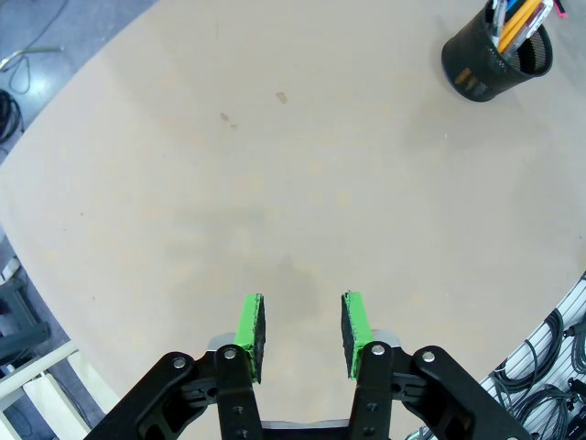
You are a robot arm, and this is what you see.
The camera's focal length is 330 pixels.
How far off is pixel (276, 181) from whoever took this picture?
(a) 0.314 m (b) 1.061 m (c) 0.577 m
(a)
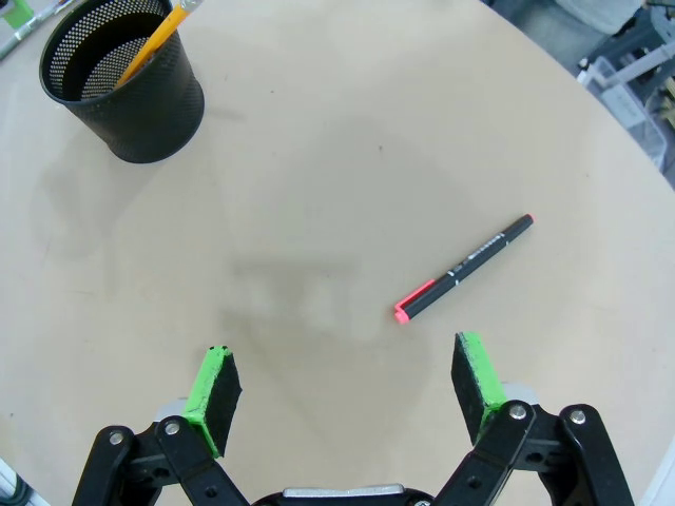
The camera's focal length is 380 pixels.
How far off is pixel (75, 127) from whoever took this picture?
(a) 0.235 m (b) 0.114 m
(a)
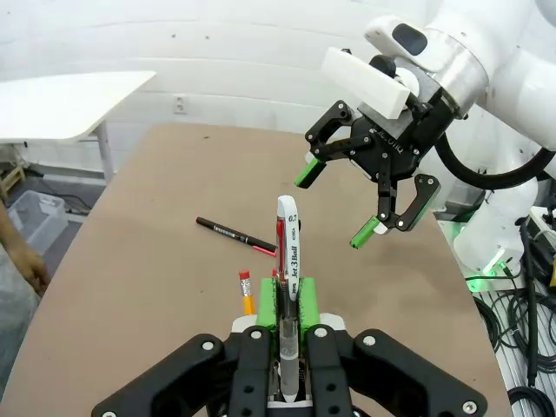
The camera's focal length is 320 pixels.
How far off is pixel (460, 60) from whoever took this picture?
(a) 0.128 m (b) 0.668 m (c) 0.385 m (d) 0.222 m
(d)
